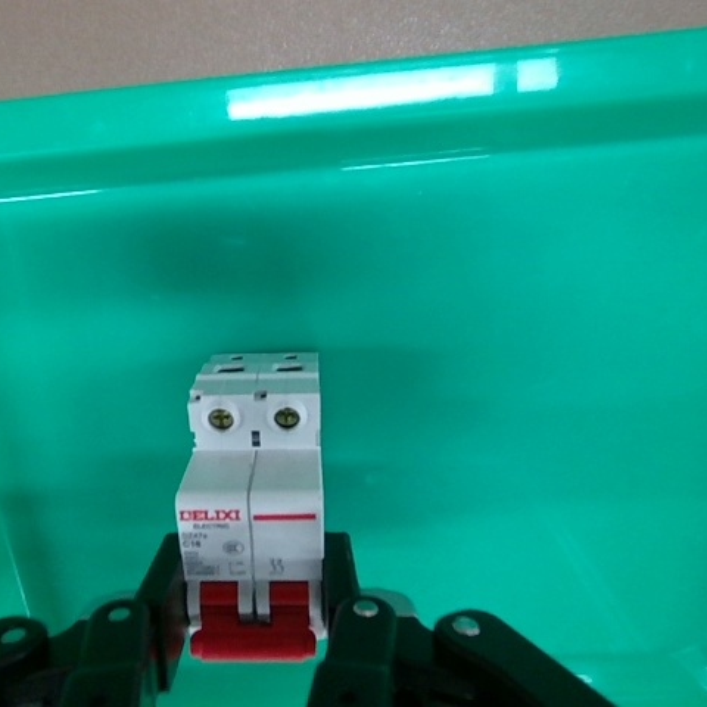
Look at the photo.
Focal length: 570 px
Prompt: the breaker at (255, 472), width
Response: 3.5 centimetres

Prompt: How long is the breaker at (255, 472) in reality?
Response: 8.7 centimetres

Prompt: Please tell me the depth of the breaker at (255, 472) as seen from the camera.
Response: 14.6 centimetres

